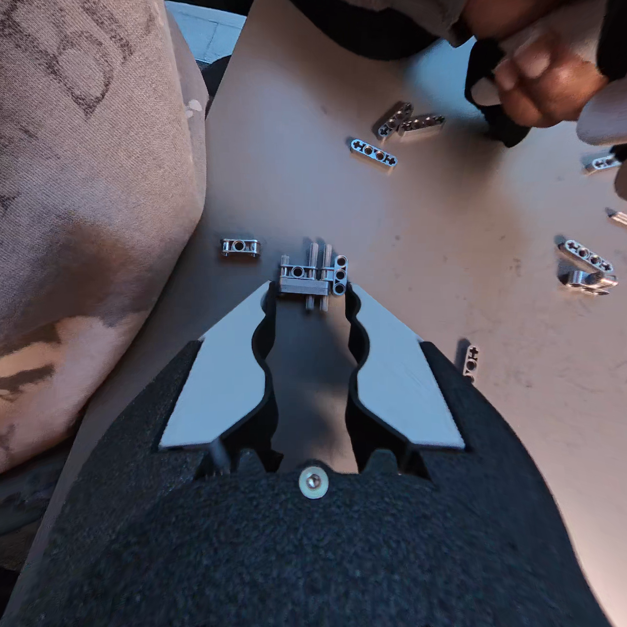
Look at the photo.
How much distance separates the camera from the point at 466,489? Measure in inches. -> The point at 466,489 lies at roughly 2.1 inches from the camera.
Tell me if the grey table seen at 424,220 is nearer to the camera than 5 inches. Return a boolean. -> false
How far is the loose grey connector seen at 241,246 from me, looking through this camera? Measure in inches. -> The range from the camera to the loose grey connector seen at 241,246 is 6.1 inches.
Which is farther from the spot the photo was taken from, the point at 301,157 or the point at 110,270? -> Of the two, the point at 301,157 and the point at 110,270, the farther is the point at 301,157.
How far does the point at 81,350 lie from the point of view of this shot? Measure in inches. -> The point at 81,350 lies at roughly 5.2 inches from the camera.
